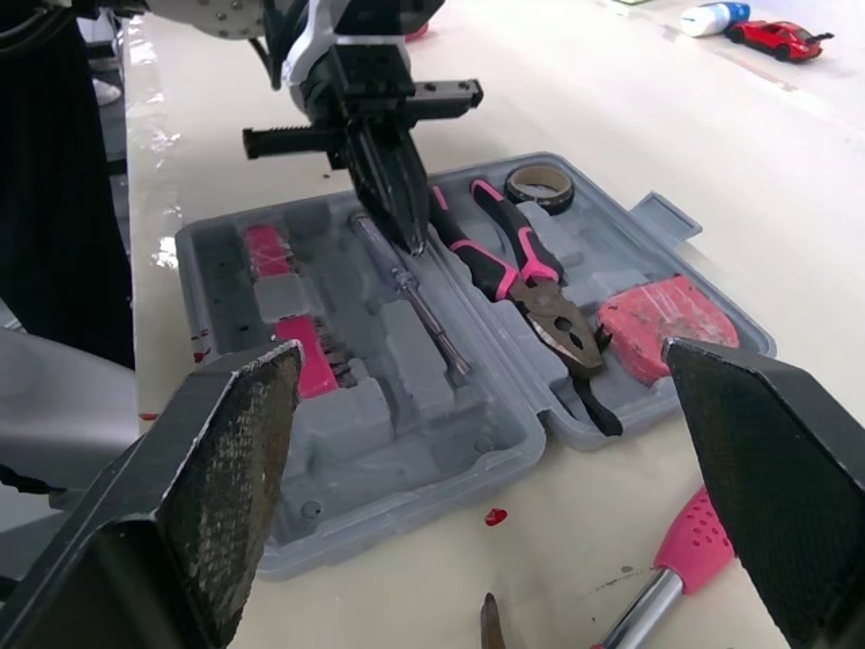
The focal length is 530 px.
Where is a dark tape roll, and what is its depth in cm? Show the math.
Location: (545, 185)
Opposite edges: (508, 176), (574, 198)
Apparent span = √((574 - 508)² + (198 - 176)²) = 70 px
Physical span ≈ 4.3 cm
Depth = focal length · physical span / apparent span = 530 · 4.3 / 70 = 32.6 cm
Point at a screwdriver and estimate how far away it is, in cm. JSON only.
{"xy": [388, 264], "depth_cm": 27.6}
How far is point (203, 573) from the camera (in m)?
0.061
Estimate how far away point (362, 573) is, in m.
0.181
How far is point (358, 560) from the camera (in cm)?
18.3
